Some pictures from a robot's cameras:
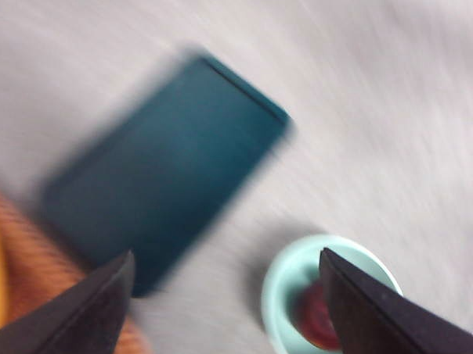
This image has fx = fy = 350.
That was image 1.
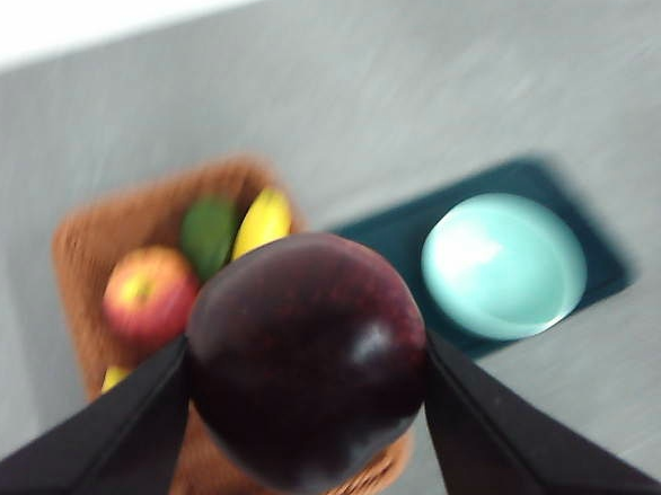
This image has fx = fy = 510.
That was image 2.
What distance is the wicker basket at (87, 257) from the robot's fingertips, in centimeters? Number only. 35.9
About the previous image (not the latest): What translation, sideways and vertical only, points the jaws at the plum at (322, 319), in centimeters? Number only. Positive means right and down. [7.6, 14.2]
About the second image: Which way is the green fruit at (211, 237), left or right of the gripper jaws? left
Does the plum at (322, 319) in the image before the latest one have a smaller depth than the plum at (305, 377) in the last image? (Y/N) N.
